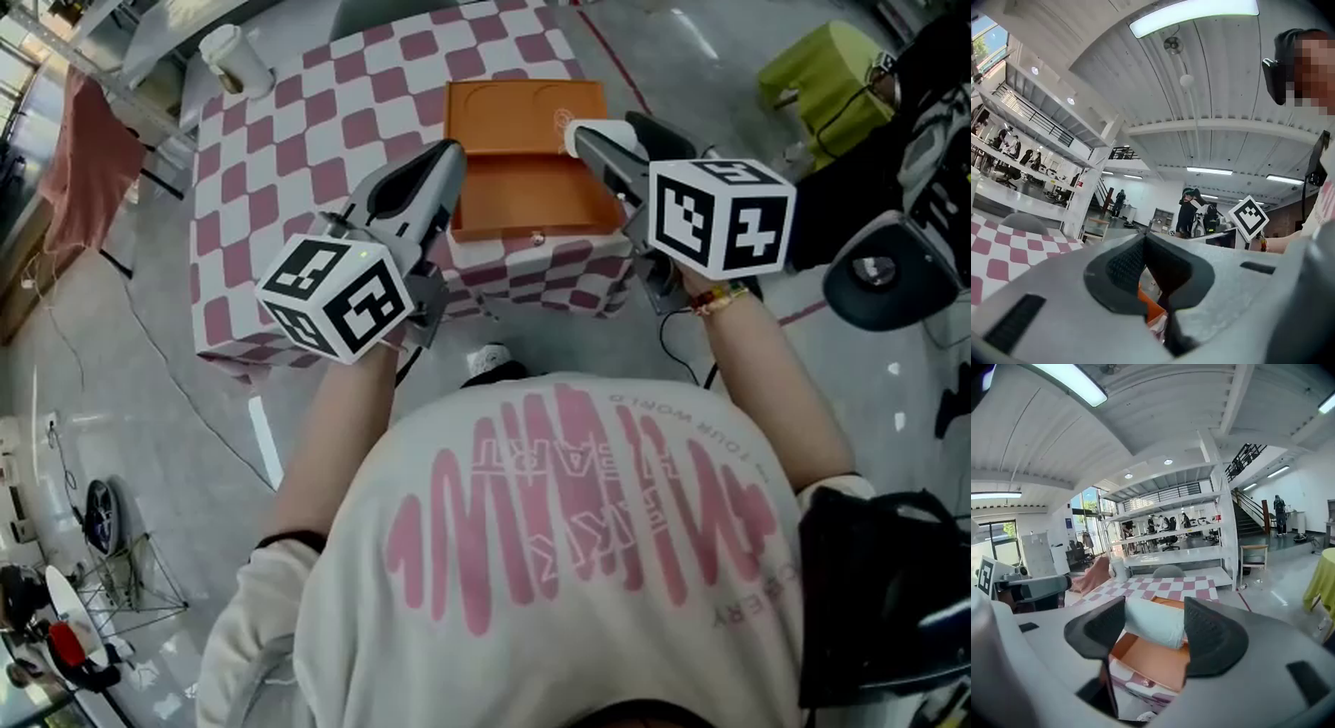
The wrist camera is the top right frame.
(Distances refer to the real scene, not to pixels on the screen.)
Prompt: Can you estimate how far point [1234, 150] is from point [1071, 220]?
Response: About 3.56 m.

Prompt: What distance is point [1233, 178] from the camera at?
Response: Around 3.36 m.

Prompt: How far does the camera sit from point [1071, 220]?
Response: I'd estimate 1.22 m.

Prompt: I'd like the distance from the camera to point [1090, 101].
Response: Somewhere near 1.62 m.

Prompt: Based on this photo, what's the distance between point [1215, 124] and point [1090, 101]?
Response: Somewhere around 2.40 m.

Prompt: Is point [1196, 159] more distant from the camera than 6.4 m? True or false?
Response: false

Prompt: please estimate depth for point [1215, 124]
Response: Roughly 1.65 m.

